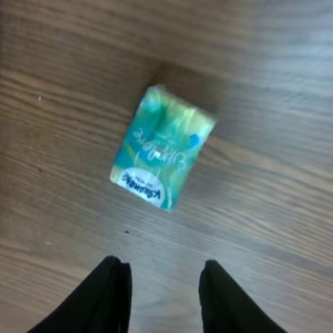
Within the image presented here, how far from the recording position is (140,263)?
0.269 m

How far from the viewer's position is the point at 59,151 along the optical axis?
0.806ft

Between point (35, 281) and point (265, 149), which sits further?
point (35, 281)

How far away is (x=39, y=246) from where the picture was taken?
0.285 m

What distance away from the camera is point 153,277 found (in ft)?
0.893

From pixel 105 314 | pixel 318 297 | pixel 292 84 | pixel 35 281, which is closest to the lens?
pixel 105 314

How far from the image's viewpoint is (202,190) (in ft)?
0.771

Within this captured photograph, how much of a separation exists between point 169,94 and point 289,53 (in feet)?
0.267

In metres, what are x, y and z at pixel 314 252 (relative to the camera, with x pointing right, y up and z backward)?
(0.116, -0.068, -0.236)

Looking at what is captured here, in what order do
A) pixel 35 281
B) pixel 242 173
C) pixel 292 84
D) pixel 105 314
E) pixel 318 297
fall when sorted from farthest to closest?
pixel 35 281 → pixel 318 297 → pixel 242 173 → pixel 292 84 → pixel 105 314

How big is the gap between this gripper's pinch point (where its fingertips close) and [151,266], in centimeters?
18.3

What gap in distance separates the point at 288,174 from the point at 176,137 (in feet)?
0.295

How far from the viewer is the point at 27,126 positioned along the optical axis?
0.243m

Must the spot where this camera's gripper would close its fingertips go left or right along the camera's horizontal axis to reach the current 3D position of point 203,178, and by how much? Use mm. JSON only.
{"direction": "right", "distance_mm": 31}

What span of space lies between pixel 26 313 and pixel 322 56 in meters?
0.364

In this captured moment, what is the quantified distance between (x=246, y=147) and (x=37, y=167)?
0.566ft

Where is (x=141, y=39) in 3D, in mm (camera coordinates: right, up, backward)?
(-17, 87, -206)

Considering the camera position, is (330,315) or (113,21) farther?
(330,315)

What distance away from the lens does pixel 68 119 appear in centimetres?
23.5

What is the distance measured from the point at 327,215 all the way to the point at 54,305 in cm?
27.4

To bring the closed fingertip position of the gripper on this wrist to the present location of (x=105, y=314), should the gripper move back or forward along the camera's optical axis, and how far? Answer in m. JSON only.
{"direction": "back", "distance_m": 0.020}

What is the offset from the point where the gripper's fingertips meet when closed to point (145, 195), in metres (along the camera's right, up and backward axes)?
(-0.012, 0.014, -0.116)

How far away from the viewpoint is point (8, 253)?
29.5 centimetres

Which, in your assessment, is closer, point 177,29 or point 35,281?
point 177,29

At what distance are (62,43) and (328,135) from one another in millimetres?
198

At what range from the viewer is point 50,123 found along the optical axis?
239 mm

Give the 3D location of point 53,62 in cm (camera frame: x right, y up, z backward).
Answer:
(-8.4, 7.8, -22.2)
